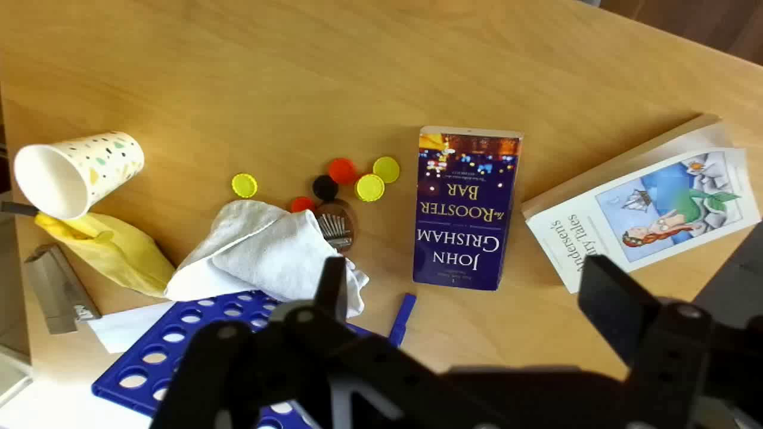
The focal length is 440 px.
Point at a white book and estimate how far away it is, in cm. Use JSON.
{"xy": [647, 215], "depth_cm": 45.4}
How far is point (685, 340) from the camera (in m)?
0.096
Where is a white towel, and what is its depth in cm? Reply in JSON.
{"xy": [268, 244], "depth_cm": 50.8}
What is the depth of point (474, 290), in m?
0.571
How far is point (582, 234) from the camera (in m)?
0.476
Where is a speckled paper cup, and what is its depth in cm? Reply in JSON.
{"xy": [114, 158], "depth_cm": 52.4}
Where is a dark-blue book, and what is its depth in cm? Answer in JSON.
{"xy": [468, 208], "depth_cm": 49.1}
